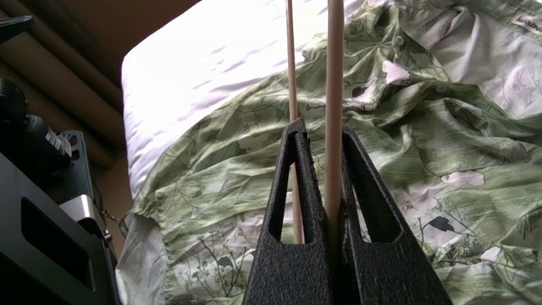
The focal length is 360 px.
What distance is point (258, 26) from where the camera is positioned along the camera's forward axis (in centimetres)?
72.7

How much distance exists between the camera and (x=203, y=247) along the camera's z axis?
0.466 meters

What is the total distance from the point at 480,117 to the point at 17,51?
1446 millimetres

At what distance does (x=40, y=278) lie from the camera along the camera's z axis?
0.373 meters

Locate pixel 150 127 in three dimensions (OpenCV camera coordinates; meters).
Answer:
(-0.219, -0.046, 0.676)

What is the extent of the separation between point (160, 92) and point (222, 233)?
37.2 centimetres

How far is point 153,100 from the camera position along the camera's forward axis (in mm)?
720

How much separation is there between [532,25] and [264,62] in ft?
1.343

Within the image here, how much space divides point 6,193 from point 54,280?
0.103m

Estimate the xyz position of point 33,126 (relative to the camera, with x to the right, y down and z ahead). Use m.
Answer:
(-0.428, -0.047, 0.676)

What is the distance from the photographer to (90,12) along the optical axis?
1.418m

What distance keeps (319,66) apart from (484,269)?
343 mm

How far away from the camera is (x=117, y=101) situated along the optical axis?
1.621 m

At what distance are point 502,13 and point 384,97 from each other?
0.204 meters

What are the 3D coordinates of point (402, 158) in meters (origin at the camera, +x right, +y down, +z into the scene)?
(0.151, 0.007, 0.409)

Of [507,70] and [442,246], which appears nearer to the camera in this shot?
[442,246]

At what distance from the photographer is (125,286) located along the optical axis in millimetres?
517

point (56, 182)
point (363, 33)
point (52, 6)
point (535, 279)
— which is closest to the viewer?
point (535, 279)

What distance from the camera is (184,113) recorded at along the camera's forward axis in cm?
65.1

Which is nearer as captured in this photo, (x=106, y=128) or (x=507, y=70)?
(x=507, y=70)

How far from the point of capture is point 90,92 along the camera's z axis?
59.91 inches

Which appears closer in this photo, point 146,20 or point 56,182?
point 56,182

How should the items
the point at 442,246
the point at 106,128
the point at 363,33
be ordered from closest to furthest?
the point at 442,246, the point at 363,33, the point at 106,128
